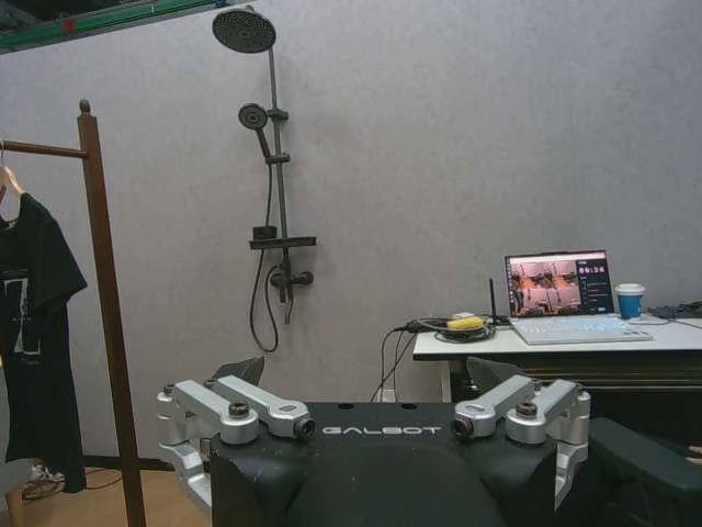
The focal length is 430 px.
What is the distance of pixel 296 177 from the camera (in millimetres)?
1870

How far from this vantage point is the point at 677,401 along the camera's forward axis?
4.586ft

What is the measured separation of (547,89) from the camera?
5.309ft

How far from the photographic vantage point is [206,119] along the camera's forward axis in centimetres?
194.2

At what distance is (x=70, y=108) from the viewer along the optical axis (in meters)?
2.099

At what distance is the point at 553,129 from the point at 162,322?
191.4 centimetres

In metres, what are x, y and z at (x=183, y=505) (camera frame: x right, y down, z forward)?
(-0.700, 1.030, 1.818)

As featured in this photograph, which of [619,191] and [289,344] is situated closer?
[619,191]

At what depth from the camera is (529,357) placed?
1.226 m

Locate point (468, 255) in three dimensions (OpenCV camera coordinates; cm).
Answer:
(49.3, -4.2, 173.1)

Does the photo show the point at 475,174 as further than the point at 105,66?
No

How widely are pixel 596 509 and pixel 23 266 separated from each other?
1.527 metres

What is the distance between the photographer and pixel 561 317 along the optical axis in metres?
1.467

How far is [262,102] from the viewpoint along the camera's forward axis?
187.6 centimetres

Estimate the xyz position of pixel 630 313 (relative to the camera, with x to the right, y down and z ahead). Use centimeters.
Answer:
(96.3, 16.3, 144.6)

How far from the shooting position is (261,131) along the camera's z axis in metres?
1.748

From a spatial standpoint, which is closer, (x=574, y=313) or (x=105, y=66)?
(x=574, y=313)

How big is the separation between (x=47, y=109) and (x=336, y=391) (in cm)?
200.4

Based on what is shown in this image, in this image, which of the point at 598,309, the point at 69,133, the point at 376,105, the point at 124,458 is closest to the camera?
the point at 124,458

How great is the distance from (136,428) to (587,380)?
202.9 cm

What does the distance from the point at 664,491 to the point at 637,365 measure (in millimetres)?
760

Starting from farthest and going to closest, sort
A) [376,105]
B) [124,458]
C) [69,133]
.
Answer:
[69,133] > [376,105] > [124,458]

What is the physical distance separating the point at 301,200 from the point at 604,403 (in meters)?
1.387
